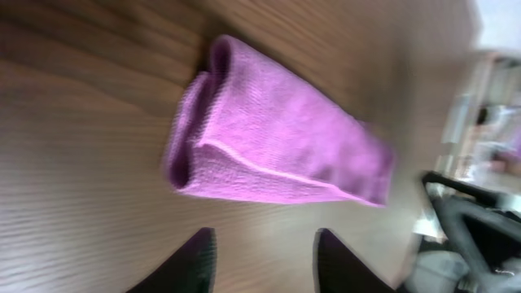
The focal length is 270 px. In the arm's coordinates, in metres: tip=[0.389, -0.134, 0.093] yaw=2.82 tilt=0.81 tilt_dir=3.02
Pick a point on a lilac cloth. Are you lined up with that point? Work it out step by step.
Lilac cloth: pixel (269, 146)
Going straight down, the gripper lands at: (140, 163)
Gap right in the image ≈ 0.092 m
Gap up in the image ≈ -0.003 m
Image right, in the arm's axes = (cos(yaw), sin(yaw)) = (cos(2.82), sin(2.82)) = (-0.949, 0.316)
Image up, in the arm's axes = (-sin(yaw), cos(yaw)) = (-0.316, -0.949)
Move = gap right × image right + gap up × image up = 0.092 × (-0.949, 0.316) + (-0.003) × (-0.316, -0.949) = (-0.086, 0.032) m
Target = tip + move = (0.389, -0.134) + (-0.086, 0.032) = (0.303, -0.102) m
Length of the move = √((-0.086)² + 0.032²) = 0.092 m
Lined up (within 0.02 m)? 0.092 ≥ 0.02, so no
